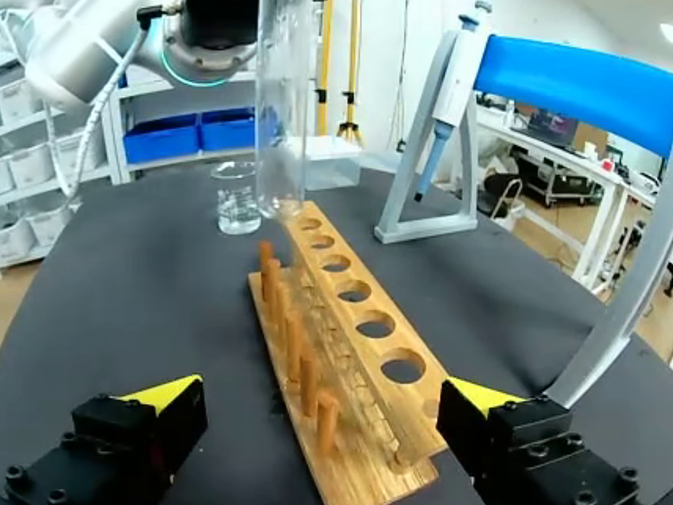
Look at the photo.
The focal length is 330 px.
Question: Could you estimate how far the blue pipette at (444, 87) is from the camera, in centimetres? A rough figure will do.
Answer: Somewhere near 28 cm.

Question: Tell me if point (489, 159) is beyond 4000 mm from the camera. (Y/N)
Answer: N

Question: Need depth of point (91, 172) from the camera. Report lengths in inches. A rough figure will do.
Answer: Point (91, 172) sits about 57 in away.

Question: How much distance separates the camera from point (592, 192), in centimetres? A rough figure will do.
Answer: Roughly 286 cm.

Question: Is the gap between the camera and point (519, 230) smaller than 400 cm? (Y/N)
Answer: Y

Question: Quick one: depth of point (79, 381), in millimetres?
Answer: About 202 mm from the camera.

